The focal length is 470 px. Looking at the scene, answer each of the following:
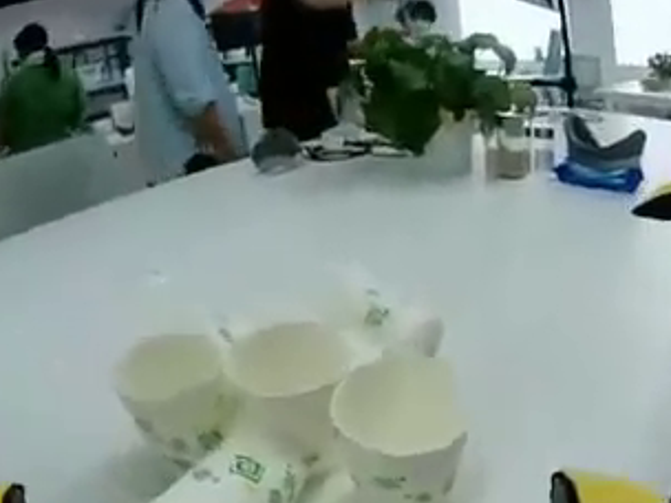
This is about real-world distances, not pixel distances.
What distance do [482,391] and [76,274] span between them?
1.959 ft

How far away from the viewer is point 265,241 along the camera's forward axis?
0.67m

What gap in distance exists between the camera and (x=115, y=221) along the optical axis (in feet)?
2.92

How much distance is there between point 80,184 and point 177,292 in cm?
69.6

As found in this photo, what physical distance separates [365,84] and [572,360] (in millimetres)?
668

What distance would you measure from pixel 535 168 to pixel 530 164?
0.01 meters

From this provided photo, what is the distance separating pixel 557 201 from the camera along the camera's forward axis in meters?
0.70

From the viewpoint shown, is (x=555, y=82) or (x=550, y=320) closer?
(x=550, y=320)

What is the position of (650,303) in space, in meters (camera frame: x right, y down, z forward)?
(0.327, 0.049, 0.401)

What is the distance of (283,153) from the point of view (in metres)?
1.08

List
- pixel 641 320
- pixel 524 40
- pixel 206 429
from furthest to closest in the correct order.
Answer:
1. pixel 524 40
2. pixel 641 320
3. pixel 206 429

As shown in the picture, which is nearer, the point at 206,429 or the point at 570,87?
the point at 206,429

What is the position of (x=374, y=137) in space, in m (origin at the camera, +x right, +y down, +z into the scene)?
(0.111, -0.318, 1.285)

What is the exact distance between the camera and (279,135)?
111.5cm

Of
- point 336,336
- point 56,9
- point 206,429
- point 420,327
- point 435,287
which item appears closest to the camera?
point 206,429

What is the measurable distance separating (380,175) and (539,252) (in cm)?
46.8

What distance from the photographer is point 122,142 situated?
2697mm

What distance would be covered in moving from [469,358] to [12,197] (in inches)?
42.20

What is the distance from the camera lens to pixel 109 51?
4.64m

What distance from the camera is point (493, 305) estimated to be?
44.1 cm

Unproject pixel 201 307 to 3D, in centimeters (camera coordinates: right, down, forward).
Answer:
(-14.7, 6.2, 49.9)

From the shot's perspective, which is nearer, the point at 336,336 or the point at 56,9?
the point at 336,336

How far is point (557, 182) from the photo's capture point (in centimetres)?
80.0
